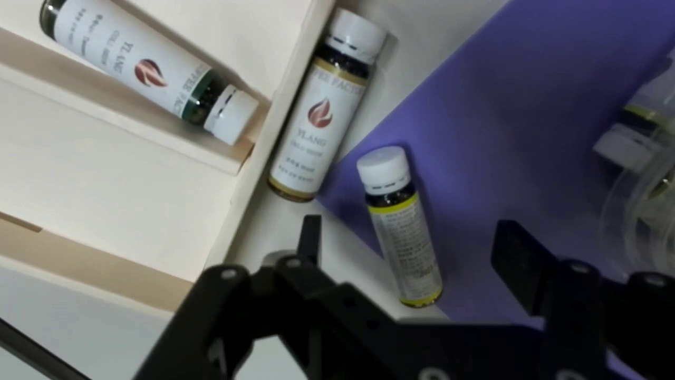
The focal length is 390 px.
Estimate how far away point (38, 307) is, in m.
0.217
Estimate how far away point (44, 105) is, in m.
0.168
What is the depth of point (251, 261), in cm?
20.6
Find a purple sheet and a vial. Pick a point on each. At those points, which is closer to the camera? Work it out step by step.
Purple sheet: pixel (498, 125), depth ≈ 17.4 cm
Vial: pixel (90, 25), depth ≈ 13.6 cm
Depths: 13.6 < 17.4
Closer: vial
